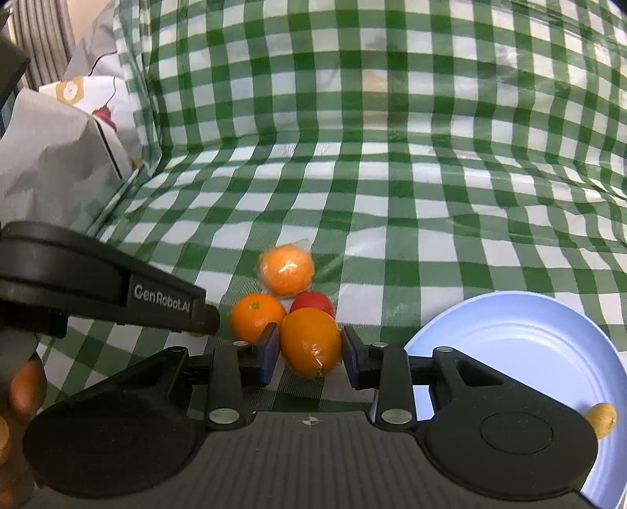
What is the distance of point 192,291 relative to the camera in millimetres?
102

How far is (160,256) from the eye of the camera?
0.843 feet

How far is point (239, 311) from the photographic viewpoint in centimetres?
18.8

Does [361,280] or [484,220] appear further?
[484,220]

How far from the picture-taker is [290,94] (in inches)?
13.87

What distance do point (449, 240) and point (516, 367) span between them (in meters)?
0.123

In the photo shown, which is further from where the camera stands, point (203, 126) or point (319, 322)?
point (203, 126)

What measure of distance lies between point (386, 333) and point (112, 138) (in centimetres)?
41.7

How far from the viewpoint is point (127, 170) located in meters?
0.371

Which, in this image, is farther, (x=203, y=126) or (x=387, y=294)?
(x=203, y=126)

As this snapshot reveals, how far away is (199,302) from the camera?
4.22 inches

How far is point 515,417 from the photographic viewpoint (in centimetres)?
4.7

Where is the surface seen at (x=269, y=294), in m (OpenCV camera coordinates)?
(-0.030, 0.024, 0.213)

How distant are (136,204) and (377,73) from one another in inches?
14.17

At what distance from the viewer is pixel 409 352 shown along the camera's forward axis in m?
0.150

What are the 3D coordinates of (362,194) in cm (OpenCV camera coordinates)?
(5.2, -6.9, 29.1)

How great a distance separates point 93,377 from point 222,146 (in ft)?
1.186

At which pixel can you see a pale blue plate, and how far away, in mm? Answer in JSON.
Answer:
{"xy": [529, 345], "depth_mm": 153}
